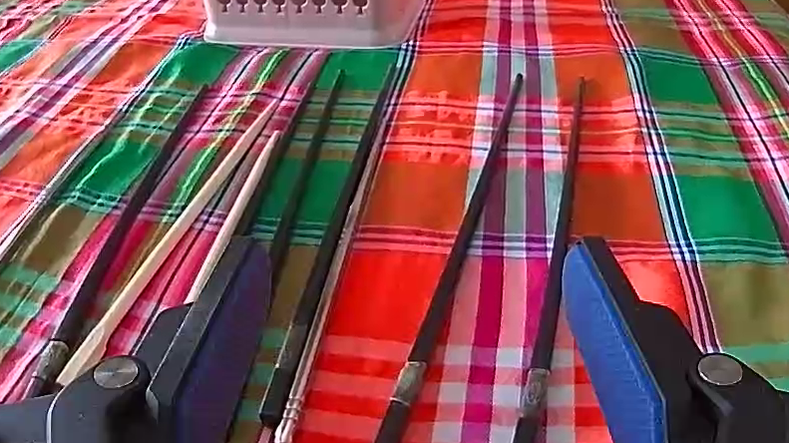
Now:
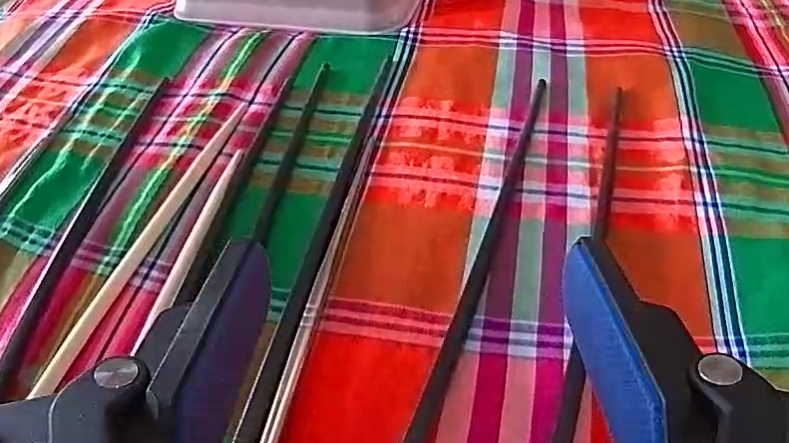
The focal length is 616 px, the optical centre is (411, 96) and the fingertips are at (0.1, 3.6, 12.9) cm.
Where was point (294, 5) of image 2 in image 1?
[311, 27]
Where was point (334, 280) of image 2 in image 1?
[362, 216]
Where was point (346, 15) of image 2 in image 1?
[355, 34]
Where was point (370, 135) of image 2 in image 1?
[382, 117]
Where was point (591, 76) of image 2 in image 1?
[559, 71]
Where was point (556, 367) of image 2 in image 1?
[542, 263]
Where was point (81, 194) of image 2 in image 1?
[140, 169]
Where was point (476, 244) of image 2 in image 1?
[472, 187]
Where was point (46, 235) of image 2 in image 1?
[112, 200]
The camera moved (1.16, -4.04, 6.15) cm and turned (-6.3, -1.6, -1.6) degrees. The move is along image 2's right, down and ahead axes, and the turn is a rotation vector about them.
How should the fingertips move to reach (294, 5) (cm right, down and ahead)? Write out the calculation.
In image 1: (311, 27)
Lens distortion: small
Without the rotation = (311, 27) rotated by (6.3, 1.6, 1.6) degrees = (330, -45)
Disparity in y = -45 - 5 = -50 px
Pixels from centre = -45 - 96 = -141 px
Depth = (focal length × move down - pixels from centre × move ahead) / disparity = (616 × (-4.04) - (-141) × 6.15) / (-50) = (-2488.64 - (-867.15)) / (-50) = -1621.49 / (-50) = 32.4 cm
Right of the camera ≈ -6.3 cm
Down from the camera ≈ -4.9 cm
Offset = (right, down, depth) - fingertips = (-6.3, -4.9, 32.4) - (0.1, 3.6, 12.9) = (-6.4, -8.5, 19.5) cm
Would the fingertips close on that exact spot? no
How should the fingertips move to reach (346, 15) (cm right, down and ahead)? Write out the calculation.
In image 1: (355, 34)
Lens distortion: small
Without the rotation = (355, 34) rotated by (6.3, 1.6, 1.6) degrees = (374, -37)
Disparity in y = -37 - 15 = -52 px
Pixels from centre = -37 - 96 = -133 px
Depth = (focal length × move down - pixels from centre × move ahead) / disparity = (616 × (-4.04) - (-133) × 6.15) / (-52) = (-2488.64 - (-817.95)) / (-52) = -1670.69 / (-52) = 32.1 cm
Right of the camera = (x - centre x) × depth / focal length = (346 - 411) × 32.1 / 616 = -3.4 cm
Down from the camera = (y - centre y) × depth / focal length = (15 - 96) × 32.1 / 616 = -4.2 cm
Offset = (right, down, depth) - fingertips = (-3.4, -4.2, 32.1) - (0.1, 3.6, 12.9) = (-3.5, -7.8, 19.2) cm
Would the fingertips close on that exact spot? no
